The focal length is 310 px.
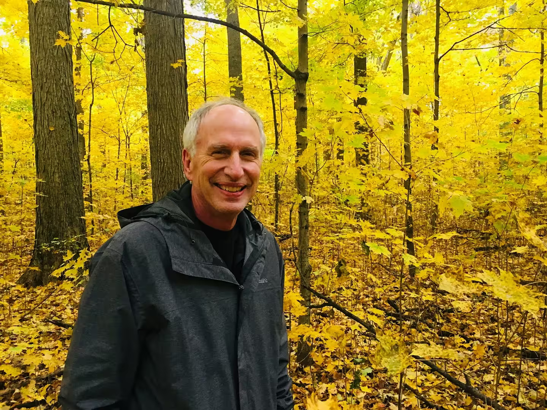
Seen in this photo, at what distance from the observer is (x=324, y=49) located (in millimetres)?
6117

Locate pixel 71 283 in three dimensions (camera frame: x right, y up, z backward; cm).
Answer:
(-292, -114, -452)

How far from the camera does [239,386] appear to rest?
134 centimetres

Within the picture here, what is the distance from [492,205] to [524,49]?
581 cm

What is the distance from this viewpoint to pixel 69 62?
546cm

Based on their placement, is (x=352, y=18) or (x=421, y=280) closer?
(x=352, y=18)

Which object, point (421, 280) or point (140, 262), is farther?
point (421, 280)

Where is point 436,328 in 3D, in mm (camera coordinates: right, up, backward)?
(2102, -1601, -4035)

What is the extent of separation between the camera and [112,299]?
3.72ft

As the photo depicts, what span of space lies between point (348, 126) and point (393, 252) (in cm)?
372

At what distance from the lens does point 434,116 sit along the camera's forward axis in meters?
5.37

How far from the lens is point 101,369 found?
1114 millimetres

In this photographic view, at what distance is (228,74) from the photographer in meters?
9.71

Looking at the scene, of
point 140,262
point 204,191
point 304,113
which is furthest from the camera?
point 304,113

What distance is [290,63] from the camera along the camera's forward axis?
28.7 feet

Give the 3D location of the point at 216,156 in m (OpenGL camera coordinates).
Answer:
(-0.28, 0.24, -1.52)

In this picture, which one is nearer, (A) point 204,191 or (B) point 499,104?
(A) point 204,191

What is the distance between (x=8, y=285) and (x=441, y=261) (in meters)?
6.69

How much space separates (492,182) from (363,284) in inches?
152

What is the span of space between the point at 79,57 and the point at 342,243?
9.88m

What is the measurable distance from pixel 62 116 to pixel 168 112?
104 inches

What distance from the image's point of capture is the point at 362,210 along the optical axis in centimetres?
615

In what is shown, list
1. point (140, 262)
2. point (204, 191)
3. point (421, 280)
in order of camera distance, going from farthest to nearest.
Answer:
point (421, 280) → point (204, 191) → point (140, 262)
